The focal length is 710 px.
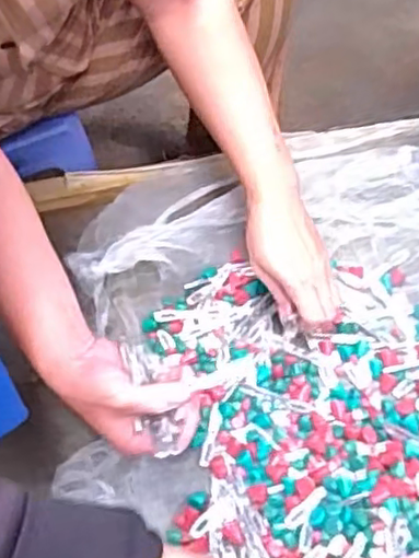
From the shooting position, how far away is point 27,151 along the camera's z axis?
2.855 ft

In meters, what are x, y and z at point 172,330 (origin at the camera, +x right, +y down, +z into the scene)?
(-0.035, 0.047, 0.684)

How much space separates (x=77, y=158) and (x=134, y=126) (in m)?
0.20

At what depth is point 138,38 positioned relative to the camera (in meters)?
0.74

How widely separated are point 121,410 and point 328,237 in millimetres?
314

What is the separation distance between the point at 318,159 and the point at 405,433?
0.30 meters

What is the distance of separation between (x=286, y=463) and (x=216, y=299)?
172 mm

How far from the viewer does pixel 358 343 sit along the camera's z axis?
2.216 ft

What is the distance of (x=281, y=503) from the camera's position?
0.58m

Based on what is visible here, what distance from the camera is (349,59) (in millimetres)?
1185

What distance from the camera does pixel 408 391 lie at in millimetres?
642

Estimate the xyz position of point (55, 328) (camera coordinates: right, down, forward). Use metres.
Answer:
(-0.122, 0.038, 0.577)

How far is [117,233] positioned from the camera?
728 millimetres

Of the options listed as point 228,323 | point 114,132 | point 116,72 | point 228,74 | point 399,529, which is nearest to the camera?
point 399,529

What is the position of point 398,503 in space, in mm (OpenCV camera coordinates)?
(143, 167, 558)

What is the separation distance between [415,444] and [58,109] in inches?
21.02

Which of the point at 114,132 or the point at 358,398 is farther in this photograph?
the point at 114,132

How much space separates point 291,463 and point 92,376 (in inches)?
7.17

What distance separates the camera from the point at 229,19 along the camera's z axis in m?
0.60

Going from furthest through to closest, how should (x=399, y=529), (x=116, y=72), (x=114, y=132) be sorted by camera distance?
(x=114, y=132)
(x=116, y=72)
(x=399, y=529)

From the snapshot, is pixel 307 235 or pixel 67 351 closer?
pixel 67 351

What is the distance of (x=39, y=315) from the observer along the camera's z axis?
578mm

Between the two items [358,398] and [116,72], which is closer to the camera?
[358,398]
